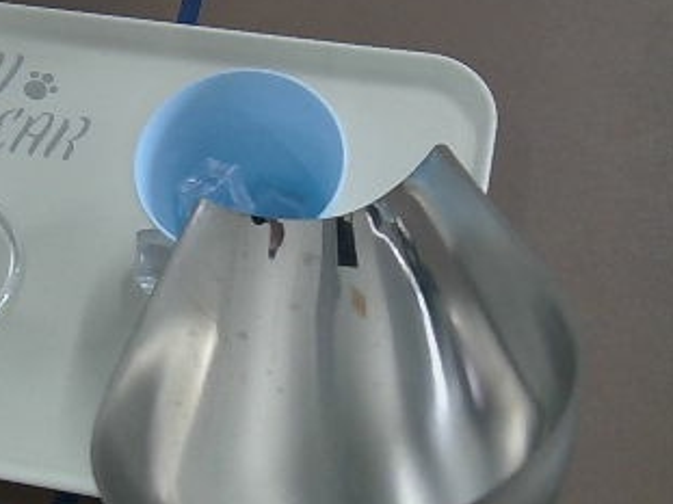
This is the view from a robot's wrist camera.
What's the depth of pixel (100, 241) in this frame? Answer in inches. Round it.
17 inches.
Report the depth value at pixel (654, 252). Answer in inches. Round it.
17 inches.
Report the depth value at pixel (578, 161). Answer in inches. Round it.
18 inches.
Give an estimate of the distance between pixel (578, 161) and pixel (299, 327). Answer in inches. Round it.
12 inches.
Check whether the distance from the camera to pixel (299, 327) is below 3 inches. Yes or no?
No.
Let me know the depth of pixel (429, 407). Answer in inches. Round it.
6 inches.
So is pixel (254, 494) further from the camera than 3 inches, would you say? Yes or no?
Yes.
